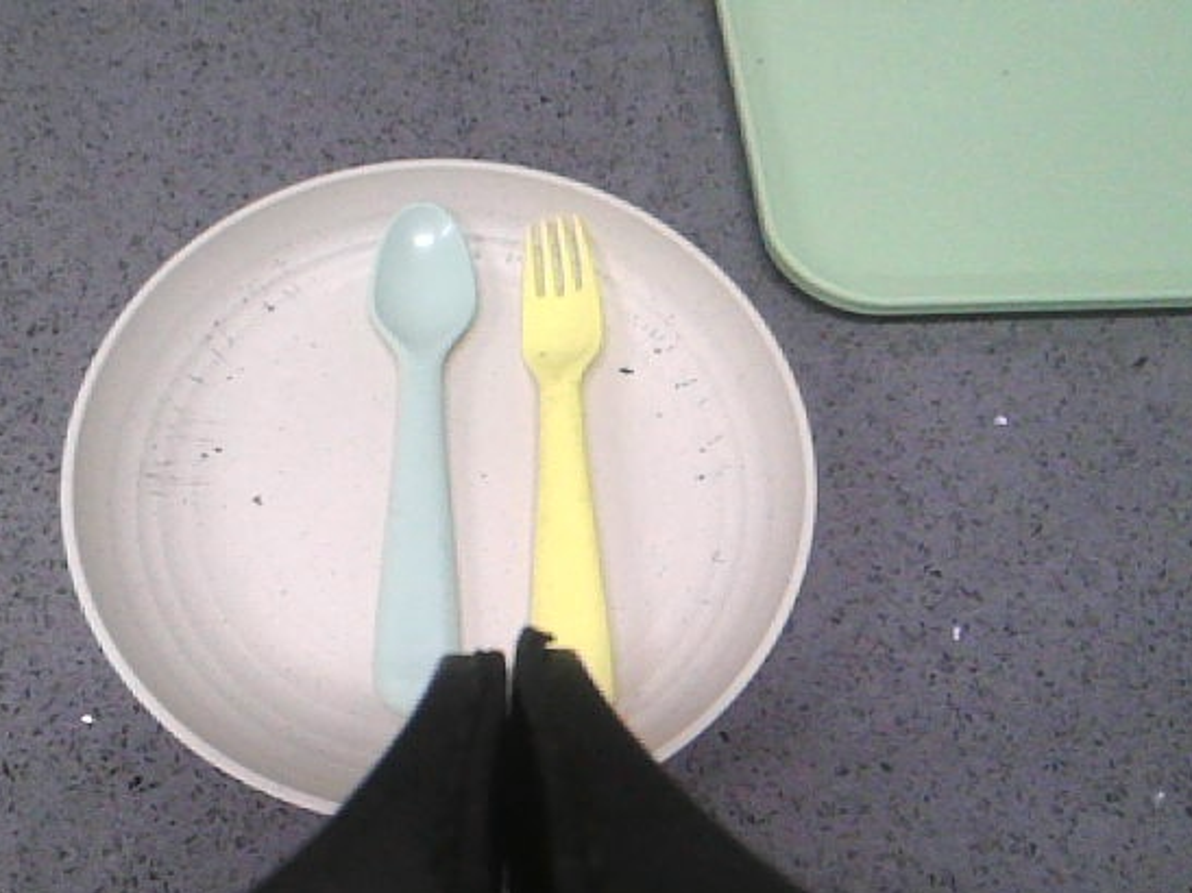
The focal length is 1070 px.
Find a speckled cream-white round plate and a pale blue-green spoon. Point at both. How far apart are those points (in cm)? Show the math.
Speckled cream-white round plate: at (227, 447), depth: about 30.9 cm
Pale blue-green spoon: at (426, 282), depth: about 32.7 cm
Offset across the image: about 7.6 cm
Depth offset = 32.7 - 30.9 = 1.8 cm
Straight-line distance = sqrt(offset across the image^2 + depth offset^2) = sqrt(7.6^2 + 1.8^2) = 7.8 cm
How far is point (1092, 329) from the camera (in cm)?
34.1
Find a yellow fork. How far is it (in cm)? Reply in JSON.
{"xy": [561, 295], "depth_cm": 32.7}
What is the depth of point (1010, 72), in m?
0.387
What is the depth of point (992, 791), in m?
0.273
